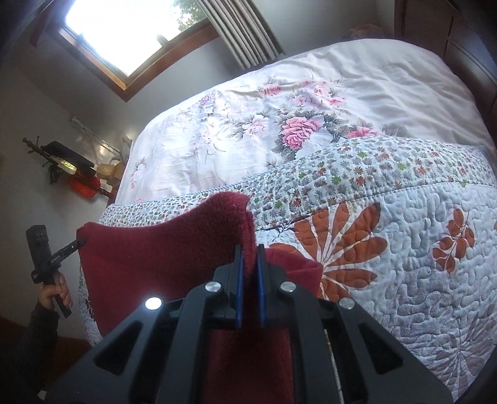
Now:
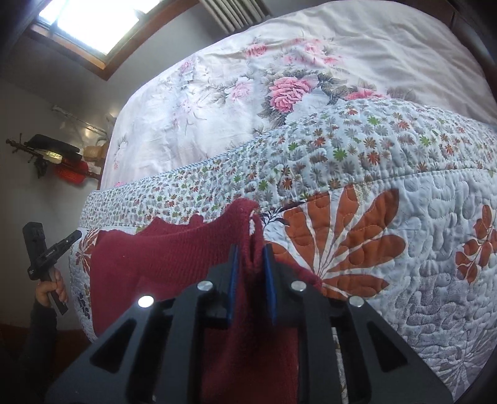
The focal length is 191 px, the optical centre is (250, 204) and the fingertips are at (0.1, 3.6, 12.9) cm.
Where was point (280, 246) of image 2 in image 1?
[291, 246]
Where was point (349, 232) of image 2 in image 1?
[343, 235]
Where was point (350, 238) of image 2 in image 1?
[344, 240]
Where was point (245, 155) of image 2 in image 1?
[263, 183]
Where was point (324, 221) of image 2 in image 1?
[324, 227]
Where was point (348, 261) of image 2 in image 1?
[343, 258]
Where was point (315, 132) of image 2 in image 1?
[319, 164]
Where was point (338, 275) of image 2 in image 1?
[335, 269]
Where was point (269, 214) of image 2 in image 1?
[282, 226]
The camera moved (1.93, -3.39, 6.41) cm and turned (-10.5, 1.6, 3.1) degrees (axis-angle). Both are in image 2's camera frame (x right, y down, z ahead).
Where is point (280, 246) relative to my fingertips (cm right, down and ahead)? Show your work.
In image 1: (291, 246)
Lens distortion: small
Without the rotation = (291, 246) rotated by (10.5, -1.6, -3.1) degrees = (286, 208)
Shift in y = 208 − 246 = -38 px
Pixels from centre = 208 − 204 = 4 px
Depth = (focal length × move down − pixels from centre × move ahead) ÷ shift = (191 × (-3.39) − 4 × 6.41) ÷ (-38) = (-647.49 − 25.64) ÷ (-38) = -673.13 ÷ (-38) = 17.7 cm
Right of the camera ≈ 2.9 cm
Down from the camera ≈ 4.0 cm
From the fingertips = (right, down, depth) − fingertips = (2.9, 4.0, 17.7) − (0.1, 3.6, 12.9) = (2.8, 0.4, 4.8) cm
Between the fingers? no
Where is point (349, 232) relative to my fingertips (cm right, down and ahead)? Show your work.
In image 1: (343, 235)
Lens distortion: significant, but it mostly cancels in the depth
Without the rotation = (343, 235) rotated by (10.5, -1.6, -3.1) degrees = (336, 195)
Shift in y = 195 − 232 = -37 px
Pixels from centre = 195 − 204 = -9 px
Depth = (focal length × move down − pixels from centre × move ahead) ÷ shift = (191 × (-3.39) − (-9) × 6.41) ÷ (-37) = (-647.49 − (-57.69)) ÷ (-37) = -589.8 ÷ (-37) = 15.9 cm
Right of the camera ≈ 9.2 cm
Down from the camera ≈ 2.6 cm
From the fingertips = (right, down, depth) − fingertips = (9.2, 2.6, 15.9) − (0.1, 3.6, 12.9) = (9.1, -1.0, 3.0) cm
Between the fingers? no
